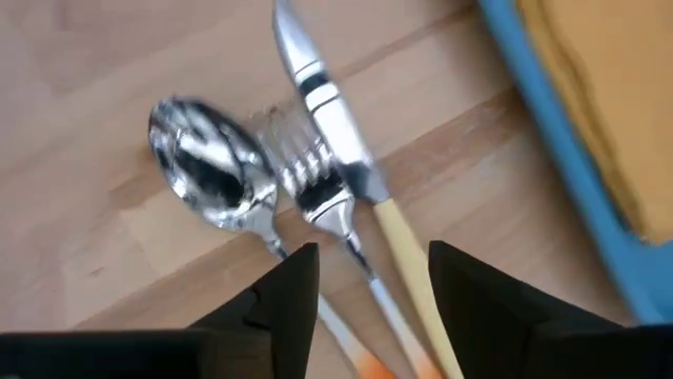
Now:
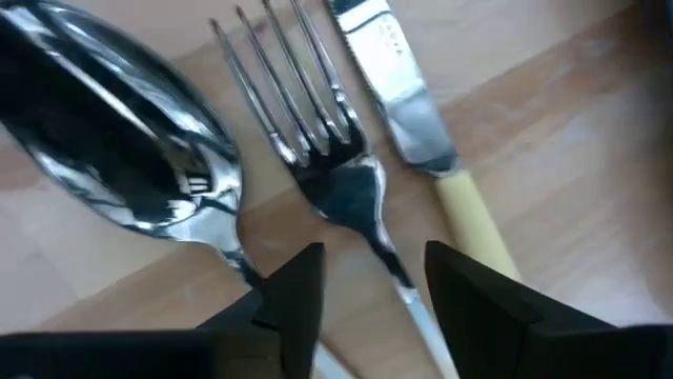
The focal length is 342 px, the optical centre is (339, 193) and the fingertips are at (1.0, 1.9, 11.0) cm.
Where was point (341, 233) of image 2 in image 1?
[326, 236]
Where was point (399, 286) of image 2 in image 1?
[366, 276]
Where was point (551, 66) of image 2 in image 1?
[462, 126]
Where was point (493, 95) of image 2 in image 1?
[424, 145]
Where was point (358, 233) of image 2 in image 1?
[336, 237]
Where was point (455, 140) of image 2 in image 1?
[390, 179]
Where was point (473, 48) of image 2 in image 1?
[408, 117]
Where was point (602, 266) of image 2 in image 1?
[516, 263]
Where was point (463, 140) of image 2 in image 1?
[406, 174]
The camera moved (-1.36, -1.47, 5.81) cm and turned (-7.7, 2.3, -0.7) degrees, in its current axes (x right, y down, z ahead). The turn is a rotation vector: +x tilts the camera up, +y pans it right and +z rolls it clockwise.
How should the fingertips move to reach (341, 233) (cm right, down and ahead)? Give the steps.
In image 1: (326, 236)
Lens distortion: small
With the camera's turn undone = (326, 236) rotated by (7.7, -2.3, 0.7) degrees = (312, 190)
Parallax in y = 190 − 233 = -43 px
Pixels from centre = 190 − 193 = -3 px
Depth = (focal length × move down − pixels from centre × move ahead) ÷ parallax = (342 × (-1.47) − (-3) × 5.81) ÷ (-43) = (-502.74 − (-17.43)) ÷ (-43) = -485.31 ÷ (-43) = 11.3 cm
Right of the camera = (x − centre x) × depth ÷ focal length = (341 − 339) × 11.3 ÷ 342 = 0.1 cm
Down from the camera = (y − centre y) × depth ÷ focal length = (233 − 193) × 11.3 ÷ 342 = 1.3 cm
From the fingertips = (right, down, depth) − fingertips = (0.1, 1.3, 11.3) − (1.0, 1.9, 11.0) = (-0.9, -0.6, 0.3) cm
Between the fingers? maybe
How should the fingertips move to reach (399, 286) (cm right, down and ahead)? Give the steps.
In image 1: (366, 276)
Lens distortion: small
With the camera's turn undone = (366, 276) rotated by (7.7, -2.3, 0.7) degrees = (351, 229)
Parallax in y = 229 − 286 = -57 px
Pixels from centre = 229 − 193 = 36 px
Depth = (focal length × move down − pixels from centre × move ahead) ÷ parallax = (342 × (-1.47) − 36 × 5.81) ÷ (-57) = (-502.74 − 209.16) ÷ (-57) = -711.9 ÷ (-57) = 12.5 cm
Right of the camera = (x − centre x) × depth ÷ focal length = (399 − 339) × 12.5 ÷ 342 = 2.2 cm
Down from the camera = (y − centre y) × depth ÷ focal length = (286 − 193) × 12.5 ÷ 342 = 3.4 cm
From the fingertips = (right, down, depth) − fingertips = (2.2, 3.4, 12.5) − (1.0, 1.9, 11.0) = (1.2, 1.5, 1.5) cm
Between the fingers? no
